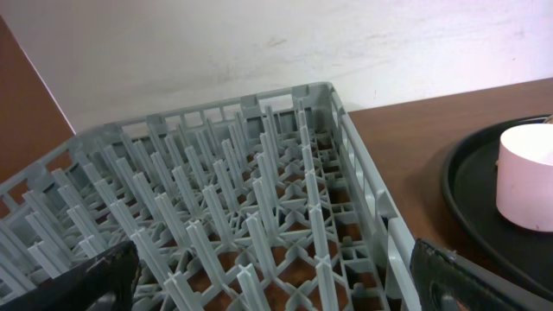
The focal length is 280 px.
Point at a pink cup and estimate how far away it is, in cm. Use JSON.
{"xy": [524, 169], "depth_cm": 24.1}
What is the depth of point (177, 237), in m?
0.322
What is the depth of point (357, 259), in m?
0.266
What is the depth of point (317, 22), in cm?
52.7
